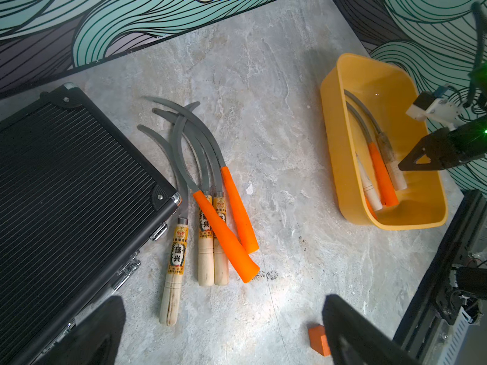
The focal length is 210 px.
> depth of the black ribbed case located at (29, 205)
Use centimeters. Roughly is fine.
Looks like 22 cm.
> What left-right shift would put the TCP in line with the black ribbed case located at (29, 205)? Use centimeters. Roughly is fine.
I'd say 21 cm to the left.
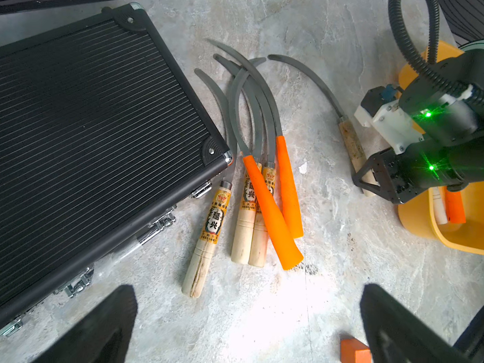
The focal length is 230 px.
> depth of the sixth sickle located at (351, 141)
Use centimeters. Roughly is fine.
Looks like 40 cm.
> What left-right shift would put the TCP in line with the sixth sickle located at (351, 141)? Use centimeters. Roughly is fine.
I'd say 18 cm to the right.
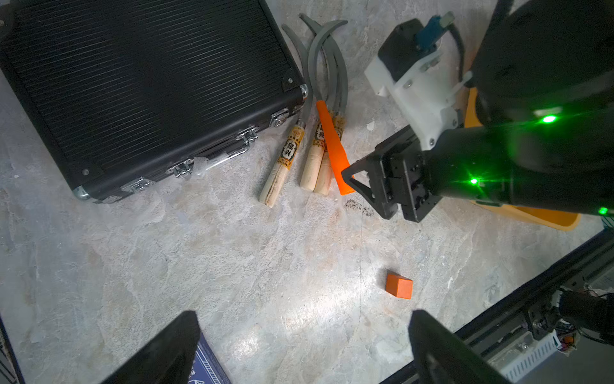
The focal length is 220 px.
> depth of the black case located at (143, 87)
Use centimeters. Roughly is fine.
Looks like 25 cm.
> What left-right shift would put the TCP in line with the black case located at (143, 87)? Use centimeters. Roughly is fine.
I'd say 18 cm to the left.
